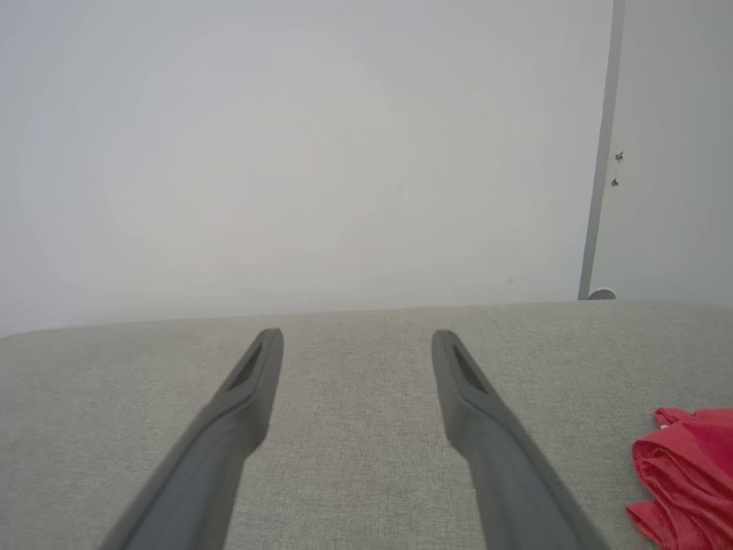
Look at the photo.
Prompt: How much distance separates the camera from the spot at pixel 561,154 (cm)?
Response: 51.8 cm or so.

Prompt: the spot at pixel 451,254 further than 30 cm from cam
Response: Yes.

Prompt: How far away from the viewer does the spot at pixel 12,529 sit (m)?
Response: The camera is 0.237 m from the spot at pixel 12,529.

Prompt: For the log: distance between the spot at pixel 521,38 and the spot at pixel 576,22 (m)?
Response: 0.063 m or so.

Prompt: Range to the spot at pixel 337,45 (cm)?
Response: Somewhere near 47.7 cm.

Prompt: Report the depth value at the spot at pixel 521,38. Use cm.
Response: About 46.4 cm from the camera.

